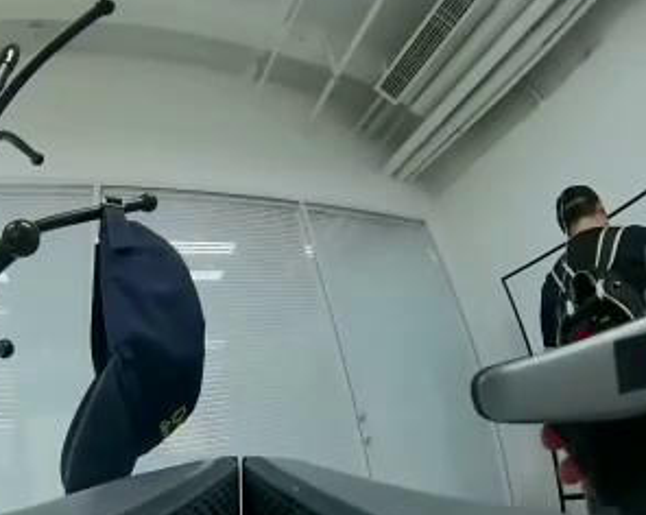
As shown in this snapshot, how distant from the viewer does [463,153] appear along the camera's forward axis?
8.114ft

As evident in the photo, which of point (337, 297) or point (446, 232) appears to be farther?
point (446, 232)

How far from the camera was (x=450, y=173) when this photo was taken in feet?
8.446

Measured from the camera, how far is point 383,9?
6.348 feet

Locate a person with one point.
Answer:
[594,265]

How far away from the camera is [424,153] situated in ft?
7.784

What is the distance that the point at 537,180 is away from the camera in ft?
6.591

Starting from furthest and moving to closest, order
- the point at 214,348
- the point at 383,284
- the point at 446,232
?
the point at 446,232 > the point at 383,284 > the point at 214,348

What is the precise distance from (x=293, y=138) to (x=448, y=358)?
1.712 m

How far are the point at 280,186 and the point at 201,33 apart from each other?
105.4 centimetres

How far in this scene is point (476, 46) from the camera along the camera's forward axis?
5.654 ft

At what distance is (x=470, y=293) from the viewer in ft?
7.824

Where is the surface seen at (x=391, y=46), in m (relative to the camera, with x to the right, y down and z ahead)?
(0.530, -1.475, 2.206)

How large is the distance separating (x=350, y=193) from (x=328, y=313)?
0.897m

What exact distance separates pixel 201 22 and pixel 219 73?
17.55 inches

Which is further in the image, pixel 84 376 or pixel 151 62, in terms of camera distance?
pixel 151 62

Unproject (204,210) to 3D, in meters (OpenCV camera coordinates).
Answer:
(-0.553, -0.233, 1.488)

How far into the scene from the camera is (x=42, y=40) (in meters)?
1.355

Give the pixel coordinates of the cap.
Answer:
(142, 361)
